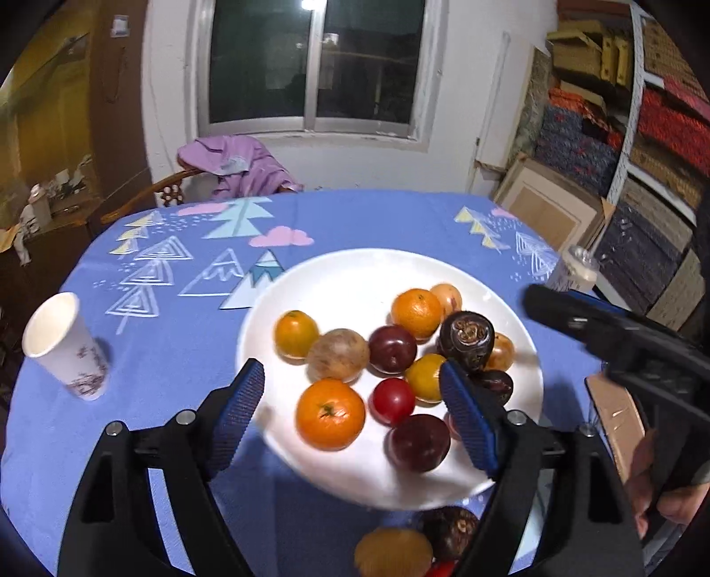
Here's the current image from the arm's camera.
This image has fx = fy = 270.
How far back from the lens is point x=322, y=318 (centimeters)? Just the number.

25.6

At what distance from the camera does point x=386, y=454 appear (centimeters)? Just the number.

16.6

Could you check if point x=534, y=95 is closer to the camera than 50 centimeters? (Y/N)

N.

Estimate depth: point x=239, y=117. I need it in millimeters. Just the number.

1067

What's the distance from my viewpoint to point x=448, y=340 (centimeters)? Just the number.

18.8

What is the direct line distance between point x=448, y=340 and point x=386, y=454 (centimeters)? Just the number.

9.3

